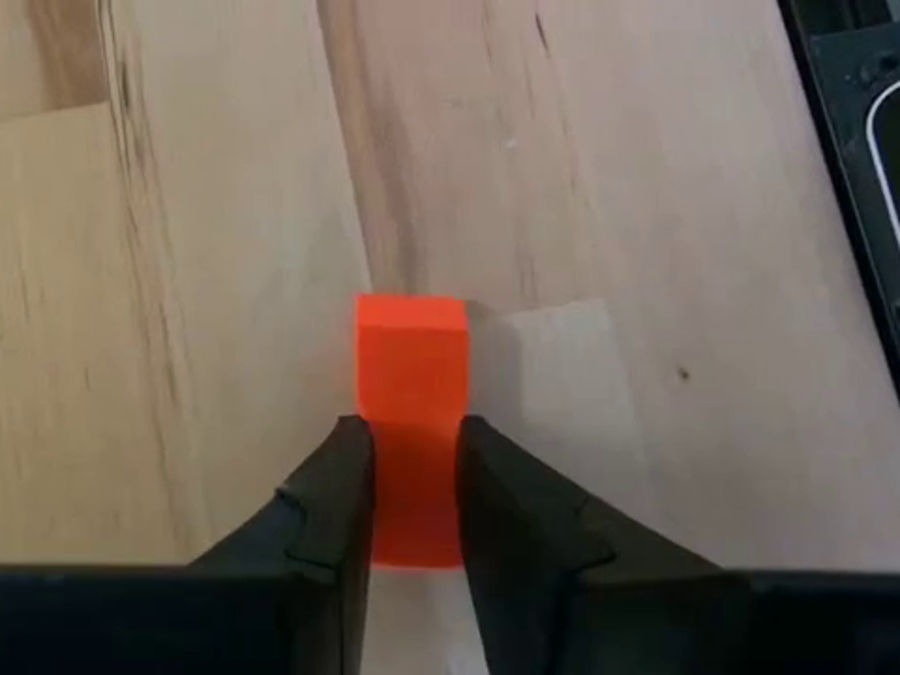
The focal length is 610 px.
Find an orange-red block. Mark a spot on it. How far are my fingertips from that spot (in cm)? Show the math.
Where the fingertips would meet: pixel (424, 449), depth ≈ 11.0 cm
Orange-red block: pixel (409, 366), depth ≈ 9.2 cm
Forward = object depth − fingertip depth = 9.2 − 11.0 = -1.8 cm
Right of the fingertips ≈ -0.4 cm
Down from the fingertips ≈ -1.5 cm
Distance = √(forward² + right² + down²) = √((-1.8)² + (-0.4)² + (-1.5)²) = 2.4 cm
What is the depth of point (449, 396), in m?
0.09
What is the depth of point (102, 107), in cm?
10.5
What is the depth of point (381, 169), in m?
0.10
